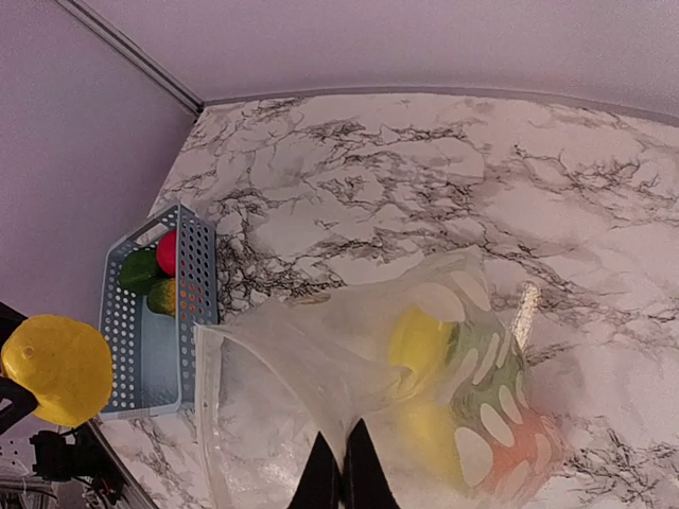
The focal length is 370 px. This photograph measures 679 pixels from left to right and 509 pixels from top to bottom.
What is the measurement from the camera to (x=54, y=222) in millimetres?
591

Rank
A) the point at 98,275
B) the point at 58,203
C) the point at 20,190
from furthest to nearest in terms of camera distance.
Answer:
the point at 98,275 → the point at 58,203 → the point at 20,190

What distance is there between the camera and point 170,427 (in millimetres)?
463

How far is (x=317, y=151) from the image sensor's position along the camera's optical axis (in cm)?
51.0

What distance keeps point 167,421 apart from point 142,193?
50.7 centimetres

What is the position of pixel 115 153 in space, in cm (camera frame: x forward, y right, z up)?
(67.2, -46.1, 21.0)

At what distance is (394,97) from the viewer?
0.477 meters

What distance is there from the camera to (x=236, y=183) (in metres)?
0.573

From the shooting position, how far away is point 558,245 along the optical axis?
1.015 feet

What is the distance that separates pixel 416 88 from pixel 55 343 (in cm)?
49.0

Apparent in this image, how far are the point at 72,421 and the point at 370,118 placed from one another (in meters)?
0.476

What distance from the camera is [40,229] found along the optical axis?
1.863ft

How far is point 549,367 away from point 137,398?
0.570 m

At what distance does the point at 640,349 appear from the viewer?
23.7cm

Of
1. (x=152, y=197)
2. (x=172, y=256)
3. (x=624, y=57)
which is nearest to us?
(x=624, y=57)

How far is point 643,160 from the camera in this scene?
0.283 m

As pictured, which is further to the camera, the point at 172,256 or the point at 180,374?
the point at 172,256

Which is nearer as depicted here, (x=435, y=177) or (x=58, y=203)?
(x=435, y=177)

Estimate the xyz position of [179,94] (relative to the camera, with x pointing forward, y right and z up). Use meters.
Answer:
(0.741, -0.347, 0.360)

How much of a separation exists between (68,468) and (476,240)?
71.4 cm

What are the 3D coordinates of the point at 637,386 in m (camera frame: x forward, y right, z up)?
(0.228, 0.270, -0.119)

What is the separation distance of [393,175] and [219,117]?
0.435m
